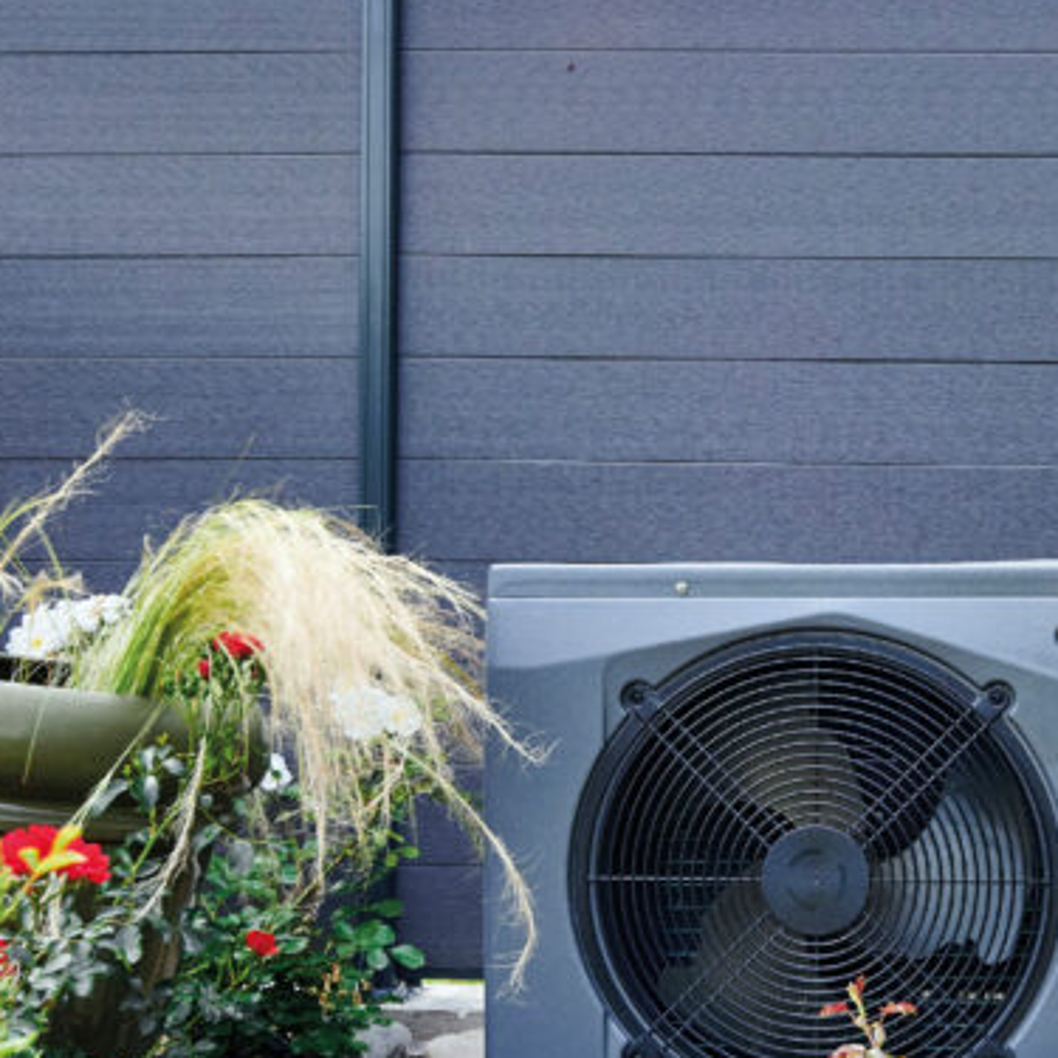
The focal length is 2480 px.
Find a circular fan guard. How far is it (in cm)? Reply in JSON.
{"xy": [811, 870], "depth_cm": 232.9}
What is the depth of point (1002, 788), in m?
2.347
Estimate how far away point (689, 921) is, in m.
2.408
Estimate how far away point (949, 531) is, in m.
3.322
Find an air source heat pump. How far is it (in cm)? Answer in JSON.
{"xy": [1005, 867], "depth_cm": 234.3}
